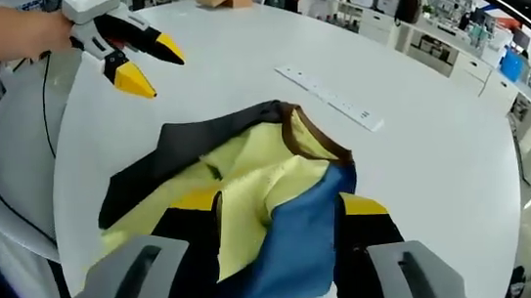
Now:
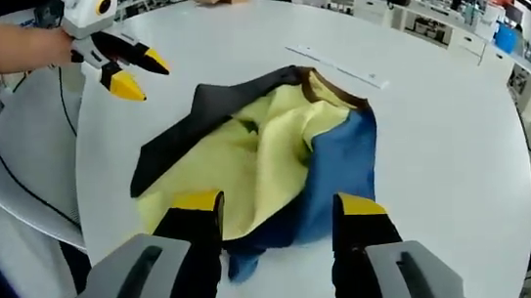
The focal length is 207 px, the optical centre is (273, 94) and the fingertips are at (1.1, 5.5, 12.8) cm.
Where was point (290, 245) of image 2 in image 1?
out of view
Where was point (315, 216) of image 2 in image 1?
[264, 287]
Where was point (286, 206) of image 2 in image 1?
[235, 274]
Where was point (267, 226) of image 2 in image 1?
[217, 289]
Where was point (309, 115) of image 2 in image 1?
[277, 176]
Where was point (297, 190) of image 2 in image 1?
[249, 260]
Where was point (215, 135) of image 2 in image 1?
[180, 179]
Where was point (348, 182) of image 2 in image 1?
[307, 253]
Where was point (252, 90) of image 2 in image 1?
[226, 128]
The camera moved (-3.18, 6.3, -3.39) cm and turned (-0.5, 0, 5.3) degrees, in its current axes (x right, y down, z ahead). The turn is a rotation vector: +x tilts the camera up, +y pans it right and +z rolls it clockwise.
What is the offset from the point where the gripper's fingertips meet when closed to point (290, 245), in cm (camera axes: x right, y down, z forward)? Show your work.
Same point in image 1: out of view, so can't triangulate
Estimated depth ~ 14.0 cm
Right of the camera ~ 1.5 cm
Down from the camera ~ 12.7 cm
From the fingertips = (right, down, depth) - fingertips = (1.5, 12.7, 14.0) - (1.1, 5.5, 12.8) = (0.4, 7.2, 1.2) cm
Is that point where the fingertips would close? no
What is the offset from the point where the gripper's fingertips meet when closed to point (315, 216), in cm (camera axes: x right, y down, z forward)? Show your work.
Same point in image 1: (264, 287)
Lens distortion: too large to triangulate
Estimated depth ~ 15.9 cm
Right of the camera ~ 3.7 cm
Down from the camera ~ 10.9 cm
From the fingertips = (right, down, depth) - fingertips = (3.7, 10.9, 15.9) - (1.1, 5.5, 12.8) = (2.6, 5.4, 3.1) cm
Is that point where the fingertips would close? no
